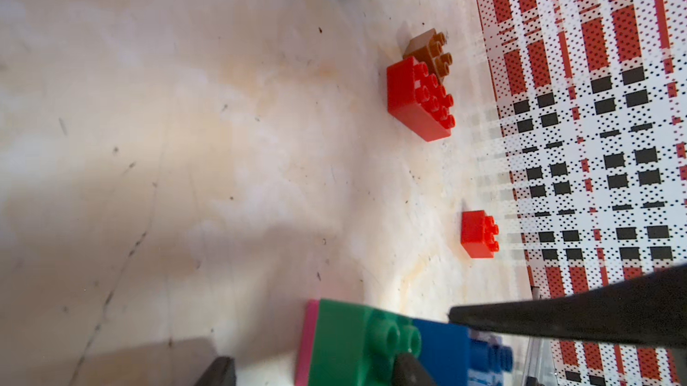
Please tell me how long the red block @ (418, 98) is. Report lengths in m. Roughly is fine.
around 0.07 meters
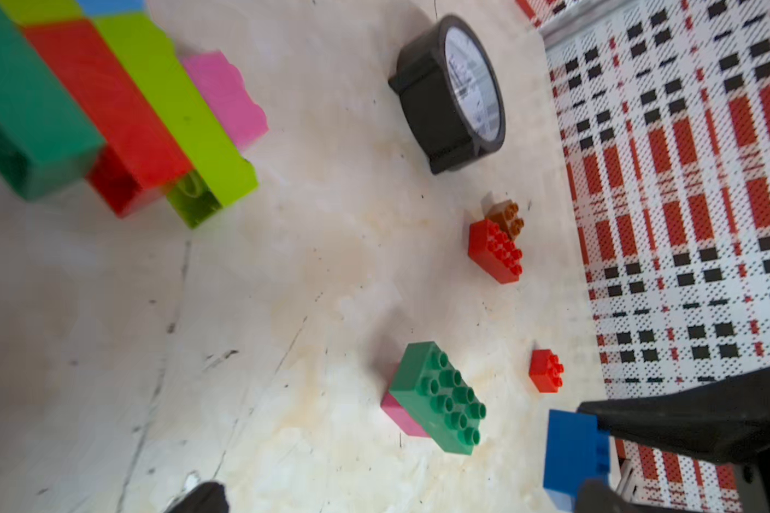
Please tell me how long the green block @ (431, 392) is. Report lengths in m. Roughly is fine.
around 0.07 meters
